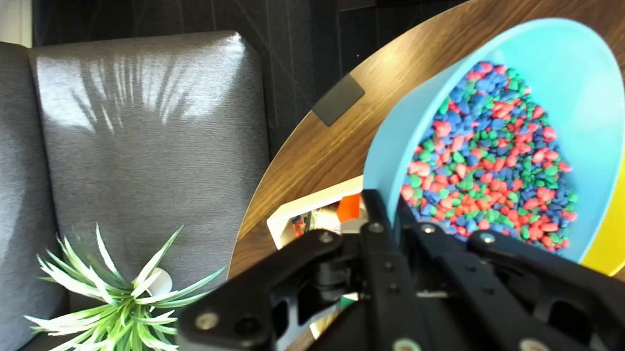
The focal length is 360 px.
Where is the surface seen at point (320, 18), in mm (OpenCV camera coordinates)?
(19, -563, 1272)

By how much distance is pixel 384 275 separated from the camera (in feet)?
0.31

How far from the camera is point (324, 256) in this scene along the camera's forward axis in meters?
0.11

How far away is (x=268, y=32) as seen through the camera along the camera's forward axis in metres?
1.30

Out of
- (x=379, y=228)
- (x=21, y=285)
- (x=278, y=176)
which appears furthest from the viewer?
(x=21, y=285)

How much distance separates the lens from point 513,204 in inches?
8.61

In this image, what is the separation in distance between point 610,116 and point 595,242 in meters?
0.15

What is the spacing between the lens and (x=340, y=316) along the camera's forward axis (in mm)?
89

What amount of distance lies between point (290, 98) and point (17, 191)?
2.846 ft

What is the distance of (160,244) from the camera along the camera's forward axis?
1058 mm

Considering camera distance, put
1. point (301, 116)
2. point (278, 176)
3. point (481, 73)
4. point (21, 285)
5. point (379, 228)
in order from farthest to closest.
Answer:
point (301, 116), point (21, 285), point (278, 176), point (481, 73), point (379, 228)

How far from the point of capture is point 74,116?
3.388ft

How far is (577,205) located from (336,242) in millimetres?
187

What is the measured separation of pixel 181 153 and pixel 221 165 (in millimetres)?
117

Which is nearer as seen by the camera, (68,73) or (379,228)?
(379,228)

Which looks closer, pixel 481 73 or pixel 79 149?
pixel 481 73

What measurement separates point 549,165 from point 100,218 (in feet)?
3.80

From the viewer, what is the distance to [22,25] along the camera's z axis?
132.0cm

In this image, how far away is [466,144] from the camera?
21.3 centimetres

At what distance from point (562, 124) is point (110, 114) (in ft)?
3.59

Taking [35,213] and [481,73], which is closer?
[481,73]

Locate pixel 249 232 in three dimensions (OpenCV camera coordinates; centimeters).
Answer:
(-7.1, 6.0, 38.6)

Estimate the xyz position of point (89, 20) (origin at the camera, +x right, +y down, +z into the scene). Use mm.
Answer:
(-855, -596, 1359)
